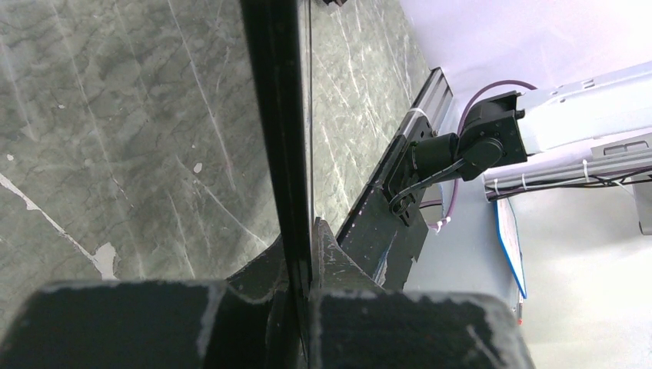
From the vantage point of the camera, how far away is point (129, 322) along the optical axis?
1.24 inches

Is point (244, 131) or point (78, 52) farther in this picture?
point (244, 131)

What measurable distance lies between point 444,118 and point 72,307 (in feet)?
2.154

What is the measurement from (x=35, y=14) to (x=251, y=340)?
0.226 m

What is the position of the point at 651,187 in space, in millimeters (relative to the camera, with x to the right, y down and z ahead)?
(616, 1, 621)

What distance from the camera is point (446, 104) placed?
0.649 meters

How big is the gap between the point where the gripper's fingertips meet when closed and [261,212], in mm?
126

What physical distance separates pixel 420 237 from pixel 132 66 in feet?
1.255

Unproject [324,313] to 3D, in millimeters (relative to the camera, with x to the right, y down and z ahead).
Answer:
(0, 12, 32)

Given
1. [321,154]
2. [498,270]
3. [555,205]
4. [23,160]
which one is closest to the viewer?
[23,160]

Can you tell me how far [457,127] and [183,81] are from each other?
22.58 inches

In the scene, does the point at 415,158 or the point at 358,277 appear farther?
the point at 415,158

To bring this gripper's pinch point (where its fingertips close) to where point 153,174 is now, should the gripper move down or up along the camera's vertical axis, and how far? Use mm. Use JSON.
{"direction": "up", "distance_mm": 25}

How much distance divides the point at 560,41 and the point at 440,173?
355mm

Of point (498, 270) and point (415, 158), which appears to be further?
point (498, 270)

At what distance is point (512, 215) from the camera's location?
34.82 inches

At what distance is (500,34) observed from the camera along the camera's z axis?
0.581m

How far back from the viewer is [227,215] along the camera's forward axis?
0.243m

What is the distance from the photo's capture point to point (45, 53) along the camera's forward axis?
0.178m

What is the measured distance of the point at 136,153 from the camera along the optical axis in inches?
7.98

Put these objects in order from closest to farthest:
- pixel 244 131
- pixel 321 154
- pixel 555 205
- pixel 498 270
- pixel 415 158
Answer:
pixel 244 131
pixel 321 154
pixel 415 158
pixel 498 270
pixel 555 205

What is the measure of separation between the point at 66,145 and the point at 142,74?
2.61 inches

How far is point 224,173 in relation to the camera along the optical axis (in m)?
0.247

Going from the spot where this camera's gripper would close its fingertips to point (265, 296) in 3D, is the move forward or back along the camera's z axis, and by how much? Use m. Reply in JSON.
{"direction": "back", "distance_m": 0.083}

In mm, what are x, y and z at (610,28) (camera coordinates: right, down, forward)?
(443, -245, 511)

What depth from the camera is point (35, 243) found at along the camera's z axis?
16.0cm

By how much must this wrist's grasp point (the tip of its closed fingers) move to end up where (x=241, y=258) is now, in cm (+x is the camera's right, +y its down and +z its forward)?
(-5.6, 3.6, 9.5)
